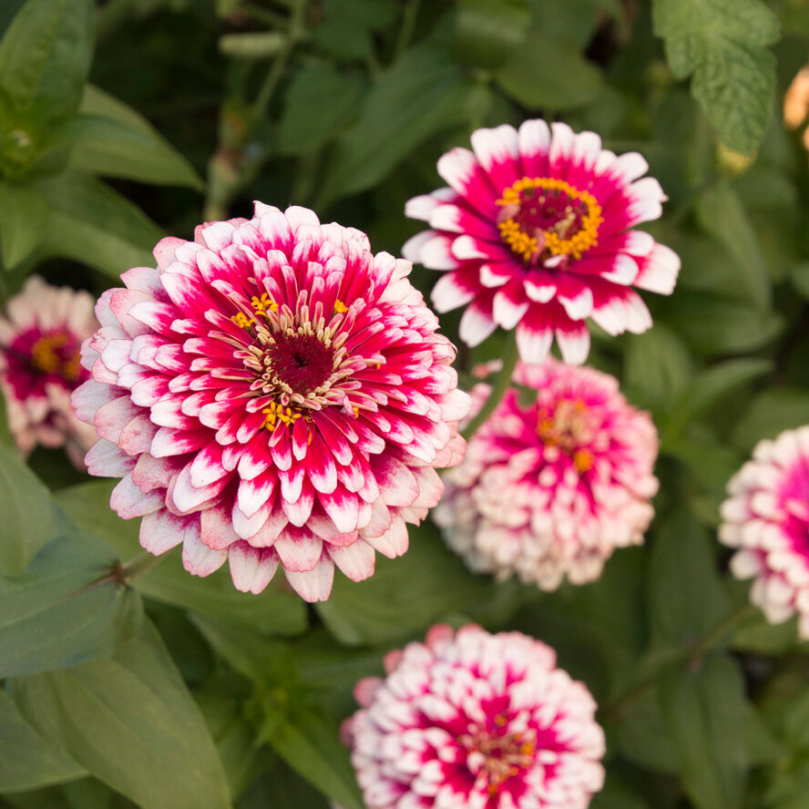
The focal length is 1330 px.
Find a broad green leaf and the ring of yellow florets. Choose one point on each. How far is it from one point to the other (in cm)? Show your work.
Broad green leaf: at (177, 578), depth ≈ 28.0 cm
Ring of yellow florets: at (548, 218), depth ≈ 26.7 cm
Offset in the image plane ≈ 10.6 cm
Depth offset = 28.0 − 26.7 = 1.3 cm
Straight-line distance = √(offset in the image plane² + depth offset²) = √(10.6² + 1.3²) = 10.7 cm
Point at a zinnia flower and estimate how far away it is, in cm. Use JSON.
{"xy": [272, 400], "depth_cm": 22.4}
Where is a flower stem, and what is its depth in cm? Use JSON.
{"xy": [496, 386], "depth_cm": 28.1}
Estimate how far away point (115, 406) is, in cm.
21.7
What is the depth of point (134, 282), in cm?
22.2
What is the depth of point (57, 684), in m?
0.256
